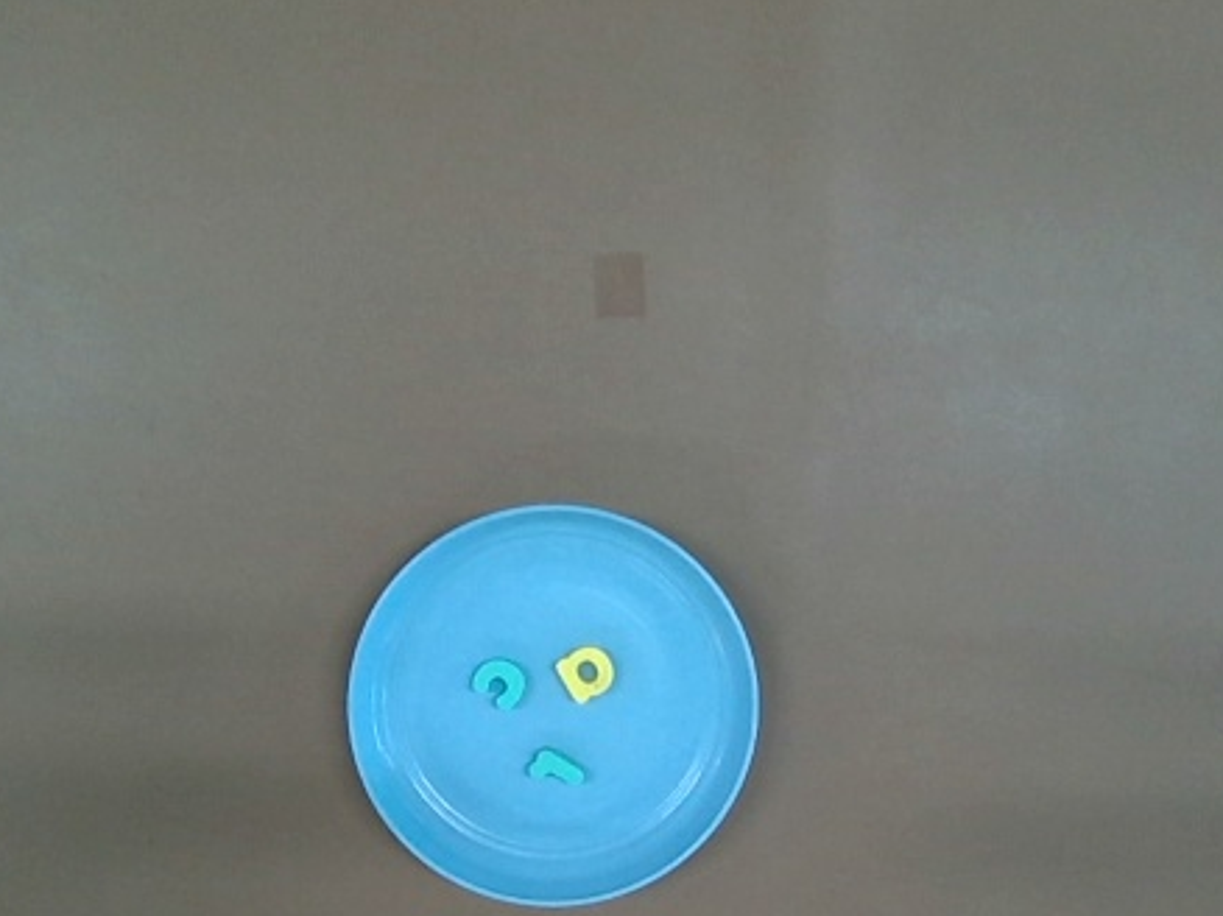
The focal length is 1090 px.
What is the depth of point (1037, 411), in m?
0.535
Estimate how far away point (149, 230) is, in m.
0.507
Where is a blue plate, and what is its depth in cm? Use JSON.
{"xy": [548, 802], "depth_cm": 54.7}
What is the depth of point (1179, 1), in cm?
50.7
